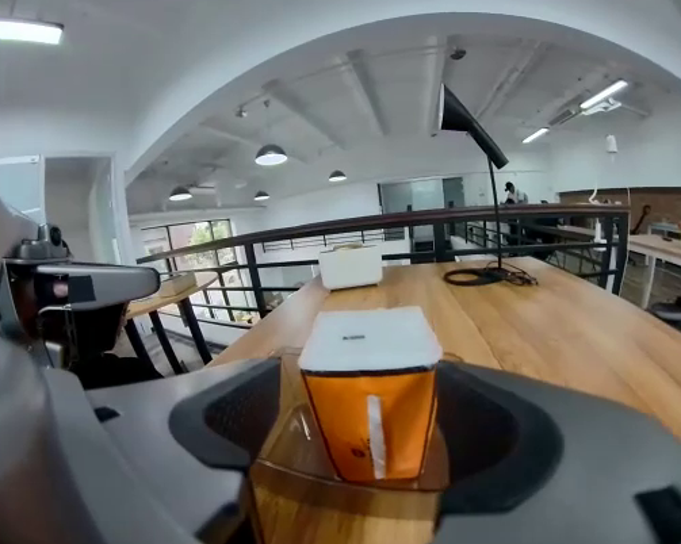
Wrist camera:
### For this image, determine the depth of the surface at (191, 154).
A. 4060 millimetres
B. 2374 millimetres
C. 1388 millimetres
A. 4060 millimetres

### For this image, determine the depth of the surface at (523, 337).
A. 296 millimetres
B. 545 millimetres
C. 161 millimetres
A. 296 millimetres

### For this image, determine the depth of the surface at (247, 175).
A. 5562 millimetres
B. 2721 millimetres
A. 5562 millimetres

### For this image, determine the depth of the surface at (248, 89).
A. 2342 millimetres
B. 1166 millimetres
B. 1166 millimetres

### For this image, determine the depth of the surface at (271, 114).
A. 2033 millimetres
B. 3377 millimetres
B. 3377 millimetres

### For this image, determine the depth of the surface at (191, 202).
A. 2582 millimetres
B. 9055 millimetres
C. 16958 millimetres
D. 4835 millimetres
D. 4835 millimetres

